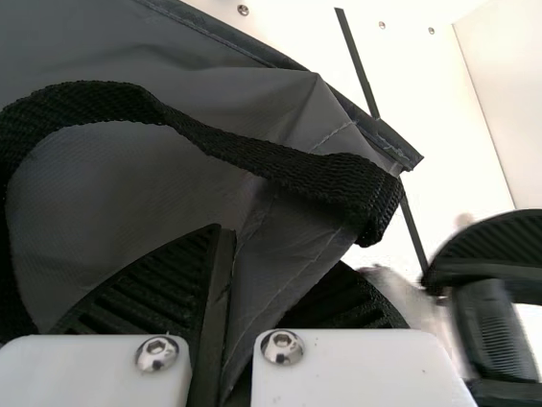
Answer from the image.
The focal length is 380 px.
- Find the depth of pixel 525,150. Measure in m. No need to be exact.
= 0.64
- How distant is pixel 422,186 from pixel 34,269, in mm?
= 485
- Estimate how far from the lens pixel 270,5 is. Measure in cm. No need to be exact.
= 46
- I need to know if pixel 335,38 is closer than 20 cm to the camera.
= nope
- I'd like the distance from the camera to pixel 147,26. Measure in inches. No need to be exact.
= 12
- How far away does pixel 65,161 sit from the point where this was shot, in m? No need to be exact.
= 0.24
